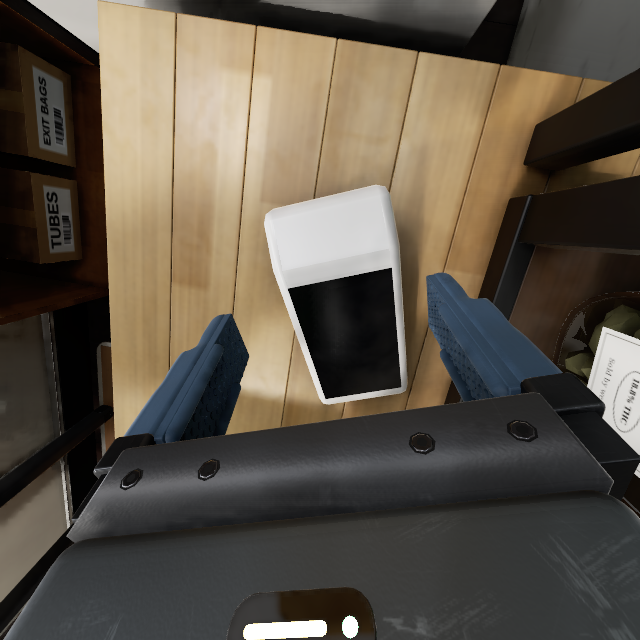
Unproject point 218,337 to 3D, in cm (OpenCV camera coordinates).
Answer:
(-4.5, 0.8, 13.4)

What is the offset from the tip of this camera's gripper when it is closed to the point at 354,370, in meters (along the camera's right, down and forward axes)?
(0.024, 0.043, 0.105)

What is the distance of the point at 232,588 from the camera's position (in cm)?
4.4

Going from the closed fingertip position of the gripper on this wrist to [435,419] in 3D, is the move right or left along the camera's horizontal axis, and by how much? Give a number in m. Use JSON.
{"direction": "right", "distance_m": 0.018}

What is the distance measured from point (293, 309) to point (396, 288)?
0.07 m

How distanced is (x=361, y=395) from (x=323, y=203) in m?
0.17

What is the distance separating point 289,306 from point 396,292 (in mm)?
76

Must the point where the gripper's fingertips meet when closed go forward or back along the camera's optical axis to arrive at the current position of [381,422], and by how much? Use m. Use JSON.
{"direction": "back", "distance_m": 0.090}

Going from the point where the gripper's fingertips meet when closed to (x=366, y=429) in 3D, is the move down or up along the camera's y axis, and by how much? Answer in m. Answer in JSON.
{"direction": "down", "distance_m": 0.023}

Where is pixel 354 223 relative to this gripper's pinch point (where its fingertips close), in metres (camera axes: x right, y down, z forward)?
(0.016, -0.060, 0.038)

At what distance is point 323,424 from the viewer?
66 mm

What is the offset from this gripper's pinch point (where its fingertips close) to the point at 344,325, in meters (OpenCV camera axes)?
(0.013, 0.005, 0.073)

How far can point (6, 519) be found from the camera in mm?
1060

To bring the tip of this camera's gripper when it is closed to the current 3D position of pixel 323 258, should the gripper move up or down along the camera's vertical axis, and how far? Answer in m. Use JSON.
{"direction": "up", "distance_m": 0.039}

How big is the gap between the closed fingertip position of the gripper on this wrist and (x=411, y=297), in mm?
153

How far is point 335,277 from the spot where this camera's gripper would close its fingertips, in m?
0.06

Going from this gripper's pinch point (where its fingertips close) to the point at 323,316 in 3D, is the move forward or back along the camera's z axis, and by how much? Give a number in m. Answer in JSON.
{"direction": "forward", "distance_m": 0.067}

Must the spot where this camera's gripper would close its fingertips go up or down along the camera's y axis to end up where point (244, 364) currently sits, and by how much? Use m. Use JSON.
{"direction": "down", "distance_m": 0.023}

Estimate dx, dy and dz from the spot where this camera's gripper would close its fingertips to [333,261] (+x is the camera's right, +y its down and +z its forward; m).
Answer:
(0.003, -0.037, 0.041)

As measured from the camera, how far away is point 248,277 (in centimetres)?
28.7
